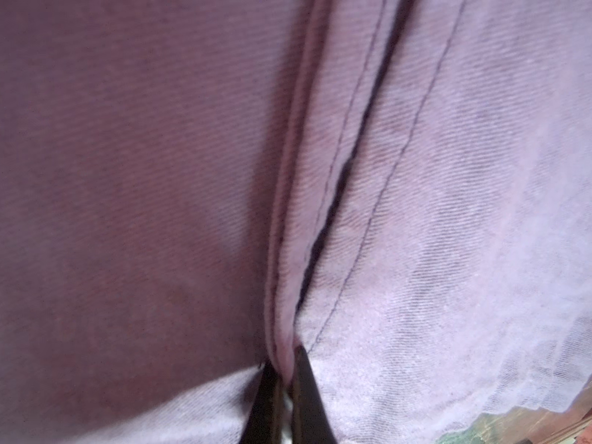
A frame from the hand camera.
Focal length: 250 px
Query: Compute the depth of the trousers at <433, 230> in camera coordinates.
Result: 8.9 centimeters.
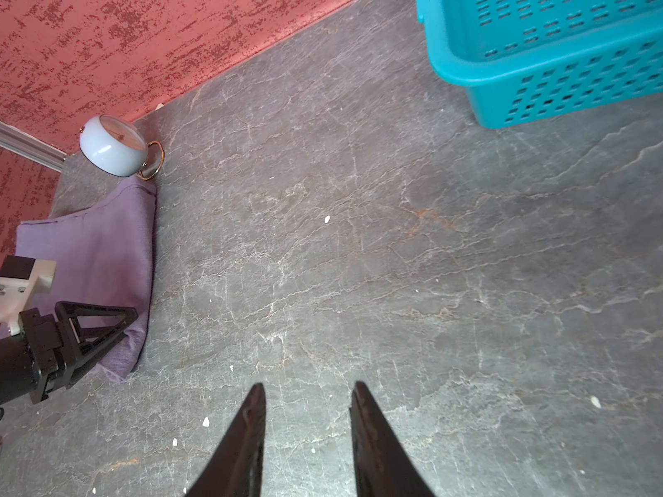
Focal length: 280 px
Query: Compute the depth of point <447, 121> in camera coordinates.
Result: 27.8 centimeters.
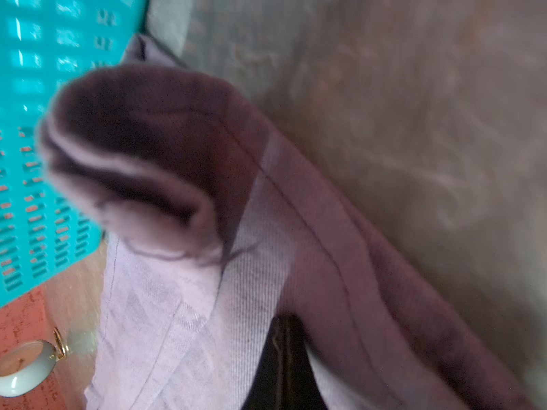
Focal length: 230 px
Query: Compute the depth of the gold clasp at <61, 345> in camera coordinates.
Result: 52.4 centimeters.
